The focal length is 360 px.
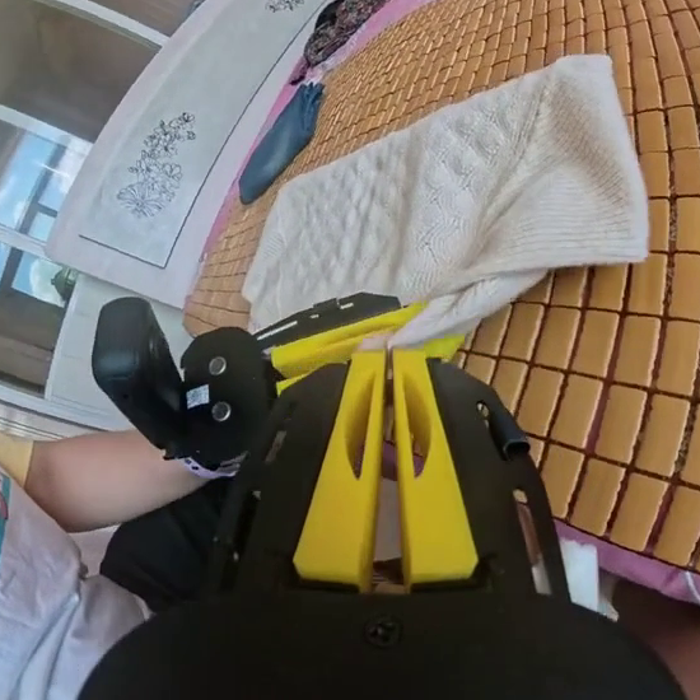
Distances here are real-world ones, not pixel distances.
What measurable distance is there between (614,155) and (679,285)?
0.270 ft

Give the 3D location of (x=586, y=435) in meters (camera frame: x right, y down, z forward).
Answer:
(0.126, 0.047, 0.163)

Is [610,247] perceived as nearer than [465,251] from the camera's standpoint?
Yes

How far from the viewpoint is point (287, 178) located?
72.5cm

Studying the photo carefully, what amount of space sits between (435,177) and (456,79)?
0.237m

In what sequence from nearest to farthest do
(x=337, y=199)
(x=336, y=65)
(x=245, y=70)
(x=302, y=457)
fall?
(x=302, y=457), (x=337, y=199), (x=336, y=65), (x=245, y=70)

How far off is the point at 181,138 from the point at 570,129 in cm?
133.7

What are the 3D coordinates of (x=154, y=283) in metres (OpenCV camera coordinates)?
(-0.681, -0.229, 1.137)

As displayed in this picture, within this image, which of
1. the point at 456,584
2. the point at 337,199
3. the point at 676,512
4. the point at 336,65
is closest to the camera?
the point at 456,584

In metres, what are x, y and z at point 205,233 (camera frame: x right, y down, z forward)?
(-0.518, -0.409, 1.186)

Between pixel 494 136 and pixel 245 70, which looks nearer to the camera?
pixel 494 136

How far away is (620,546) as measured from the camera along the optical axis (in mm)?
133

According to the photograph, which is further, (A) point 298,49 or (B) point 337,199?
(A) point 298,49

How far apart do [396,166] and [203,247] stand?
1.050 m

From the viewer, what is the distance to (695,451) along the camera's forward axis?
0.378 ft

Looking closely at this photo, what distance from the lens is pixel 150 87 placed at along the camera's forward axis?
1.003m

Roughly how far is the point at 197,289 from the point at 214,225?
0.918 feet

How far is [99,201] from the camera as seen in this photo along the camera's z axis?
1.009 meters

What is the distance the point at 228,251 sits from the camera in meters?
0.896

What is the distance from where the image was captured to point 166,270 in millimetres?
1147

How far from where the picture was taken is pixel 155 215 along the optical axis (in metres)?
1.101

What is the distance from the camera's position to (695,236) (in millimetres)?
135

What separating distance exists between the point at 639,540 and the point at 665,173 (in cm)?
21.8
